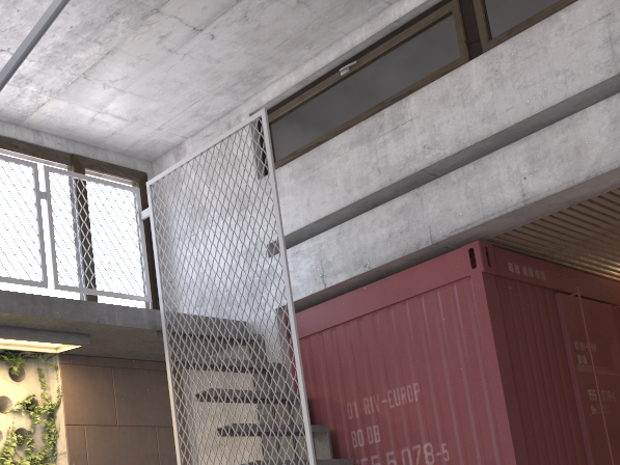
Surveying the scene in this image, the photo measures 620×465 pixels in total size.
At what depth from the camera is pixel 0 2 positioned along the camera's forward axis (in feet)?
21.1

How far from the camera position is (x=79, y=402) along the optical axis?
715 cm

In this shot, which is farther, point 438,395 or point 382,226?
point 382,226

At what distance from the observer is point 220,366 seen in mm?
7007

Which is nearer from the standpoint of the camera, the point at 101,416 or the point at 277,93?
the point at 101,416

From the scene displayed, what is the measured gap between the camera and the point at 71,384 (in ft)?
23.5

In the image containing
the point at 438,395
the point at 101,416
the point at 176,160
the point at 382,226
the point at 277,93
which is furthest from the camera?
the point at 176,160

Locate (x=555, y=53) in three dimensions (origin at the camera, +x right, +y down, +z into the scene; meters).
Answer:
(1.56, -1.12, 6.06)

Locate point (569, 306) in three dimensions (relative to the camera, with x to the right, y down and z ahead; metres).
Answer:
(2.01, 0.57, 7.04)

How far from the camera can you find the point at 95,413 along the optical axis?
722cm

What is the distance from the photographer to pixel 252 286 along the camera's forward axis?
25.2 ft

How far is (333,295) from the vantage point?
7308 mm

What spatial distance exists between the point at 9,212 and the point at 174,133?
1.68 meters

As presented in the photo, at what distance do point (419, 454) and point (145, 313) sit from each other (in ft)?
7.59

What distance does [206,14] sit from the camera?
22.6 feet

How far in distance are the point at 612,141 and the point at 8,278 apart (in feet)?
13.0

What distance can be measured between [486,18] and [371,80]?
104 cm

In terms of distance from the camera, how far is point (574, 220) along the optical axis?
253 inches

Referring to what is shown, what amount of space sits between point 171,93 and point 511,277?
3.23 m

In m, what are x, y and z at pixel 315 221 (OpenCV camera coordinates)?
(0.04, -0.08, 7.31)

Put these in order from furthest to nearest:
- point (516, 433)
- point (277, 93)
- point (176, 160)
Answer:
point (176, 160) → point (277, 93) → point (516, 433)

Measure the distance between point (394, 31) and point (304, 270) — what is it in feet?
6.25

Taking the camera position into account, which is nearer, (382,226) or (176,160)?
(382,226)
